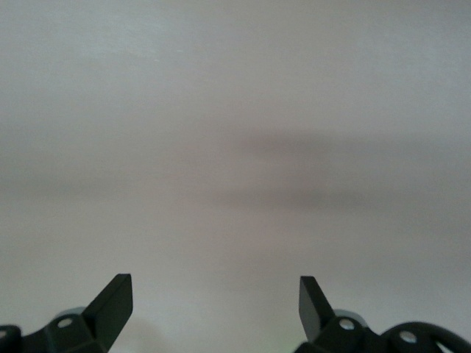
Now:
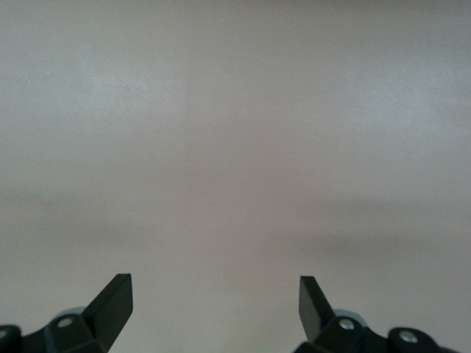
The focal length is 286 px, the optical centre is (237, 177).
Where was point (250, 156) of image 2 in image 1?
[407, 152]
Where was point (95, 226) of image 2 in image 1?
[224, 225]
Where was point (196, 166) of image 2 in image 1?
[345, 163]
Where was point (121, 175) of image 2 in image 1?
[260, 172]
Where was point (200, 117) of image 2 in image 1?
[358, 107]
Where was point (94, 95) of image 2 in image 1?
[235, 80]
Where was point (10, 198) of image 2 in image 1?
[130, 197]
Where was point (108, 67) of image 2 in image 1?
[255, 44]
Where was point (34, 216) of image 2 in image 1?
[157, 216]
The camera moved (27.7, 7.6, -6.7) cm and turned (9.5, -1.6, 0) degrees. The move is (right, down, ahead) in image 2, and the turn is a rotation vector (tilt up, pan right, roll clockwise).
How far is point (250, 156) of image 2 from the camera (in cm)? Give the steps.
Match in image 1: (407, 152)
Lens distortion: small
Without the rotation = (407, 152) rotated by (-9.5, 1.6, 0) degrees = (418, 200)
Shift in x = 418 − 250 = 168 px
Pixels from centre = 418 − 237 = 181 px
Depth = (focal length × move right − pixels from centre × move ahead) / shift = (286 × 27.7 − 181 × (-6.7)) / 168 = (7922.2 − (-1212.7)) / 168 = 9134.9 / 168 = 54.4 cm
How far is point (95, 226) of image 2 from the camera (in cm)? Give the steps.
Match in image 1: (224, 225)
Lens distortion: small
Without the rotation = (224, 225) rotated by (-9.5, 1.6, 0) degrees = (232, 276)
Shift in x = 232 − 95 = 137 px
Pixels from centre = 232 − 237 = -5 px
Depth = (focal length × move right − pixels from centre × move ahead) / shift = (286 × 27.7 − (-5) × (-6.7)) / 137 = (7922.2 − 33.5) / 137 = 7888.7 / 137 = 57.6 cm
